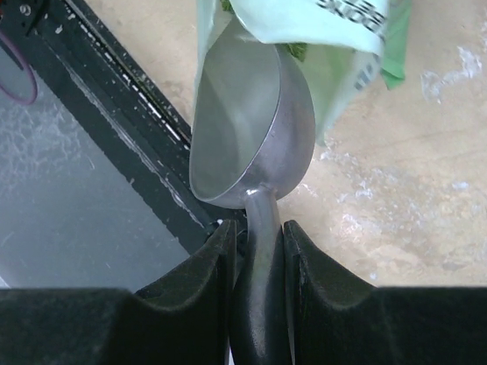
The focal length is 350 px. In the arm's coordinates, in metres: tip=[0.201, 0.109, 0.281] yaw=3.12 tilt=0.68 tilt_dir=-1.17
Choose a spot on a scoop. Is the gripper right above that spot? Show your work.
Scoop: at (252, 143)
Going straight down, the gripper lands at: (338, 140)
Error right in the picture ≈ -0.006 m
Error up in the picture ≈ 0.034 m
Picture right, in the arm's axes = (cos(yaw), sin(yaw)) = (cos(3.12), sin(3.12)) = (-1.000, 0.022)
Picture up, in the arm's axes = (-sin(yaw), cos(yaw)) = (-0.022, -1.000)
Move = error right × picture right + error up × picture up = -0.006 × (-1.000, 0.022) + 0.034 × (-0.022, -1.000) = (0.005, -0.034) m
Goal = tip + move = (0.201, 0.109) + (0.005, -0.034) = (0.206, 0.075) m
Length of the move = √(0.005² + (-0.034)²) = 0.034 m
Lined up (within 0.02 m)? 0.034 ≥ 0.02, so no
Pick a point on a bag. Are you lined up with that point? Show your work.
Bag: at (348, 17)
Going straight down, the gripper lands at: (338, 140)
Error right in the picture ≈ 0.028 m
Error up in the picture ≈ 0.089 m
Picture right, in the arm's axes = (cos(yaw), sin(yaw)) = (cos(3.12), sin(3.12)) = (-1.000, 0.022)
Picture up, in the arm's axes = (-sin(yaw), cos(yaw)) = (-0.022, -1.000)
Move = error right × picture right + error up × picture up = 0.028 × (-1.000, 0.022) + 0.089 × (-0.022, -1.000) = (-0.030, -0.088) m
Goal = tip + move = (0.201, 0.109) + (-0.030, -0.088) = (0.171, 0.021) m
Length of the move = √((-0.030)² + (-0.088)²) = 0.093 m
Lined up (within 0.02 m)? 0.093 ≥ 0.02, so no
